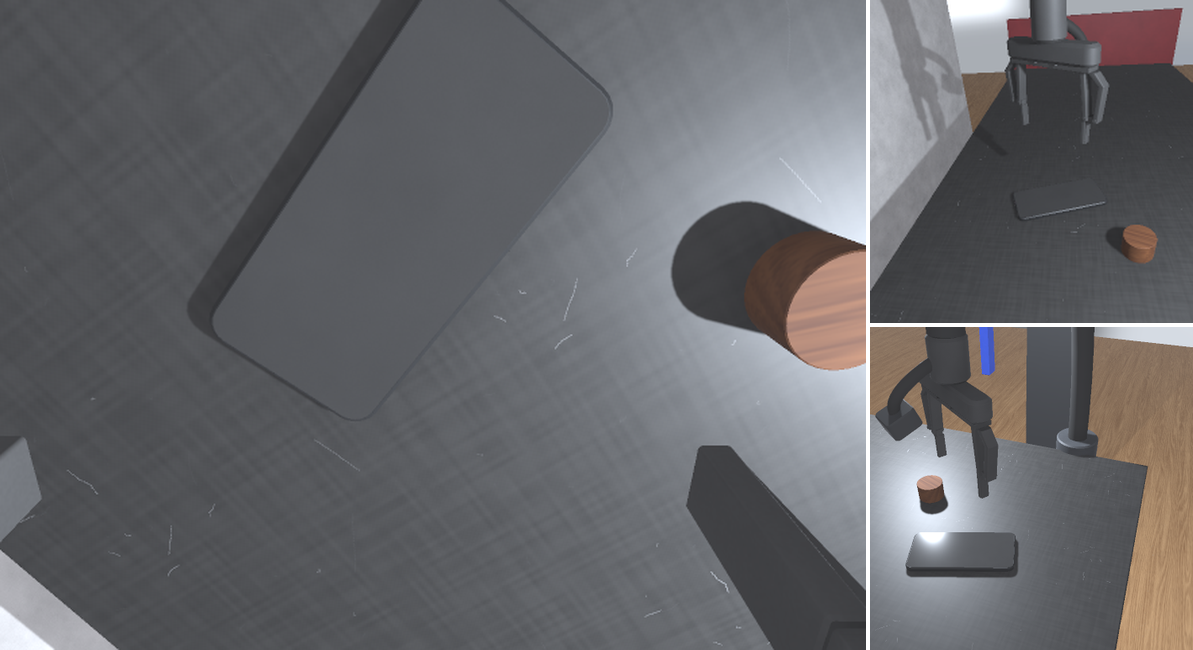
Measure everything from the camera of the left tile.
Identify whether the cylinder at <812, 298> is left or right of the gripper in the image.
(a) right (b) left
a
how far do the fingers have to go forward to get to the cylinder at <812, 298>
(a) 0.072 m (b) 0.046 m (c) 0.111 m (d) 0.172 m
c
